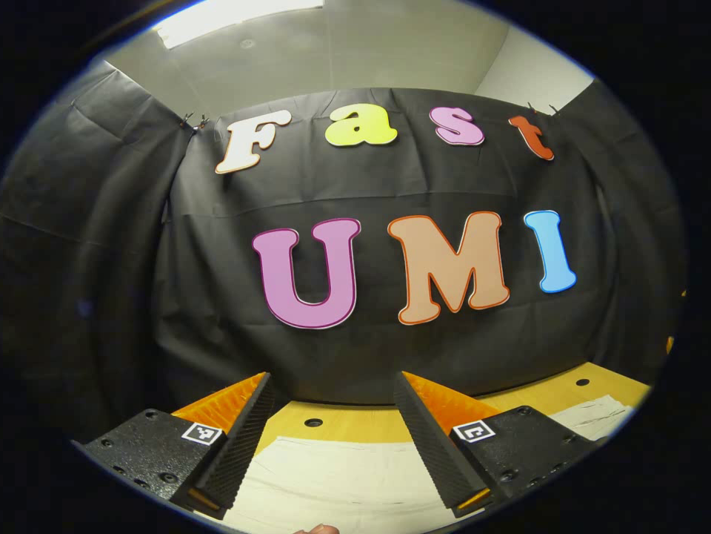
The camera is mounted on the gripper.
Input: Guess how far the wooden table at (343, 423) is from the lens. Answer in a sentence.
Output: The wooden table at (343, 423) sits about 0.509 m away.
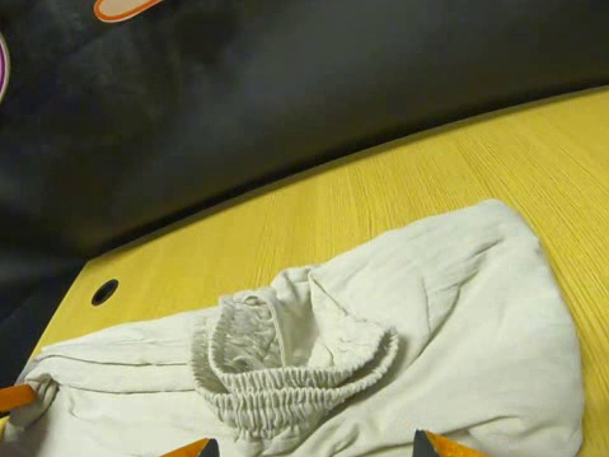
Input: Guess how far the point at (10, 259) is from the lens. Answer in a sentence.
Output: The point at (10, 259) sits about 0.501 m away.
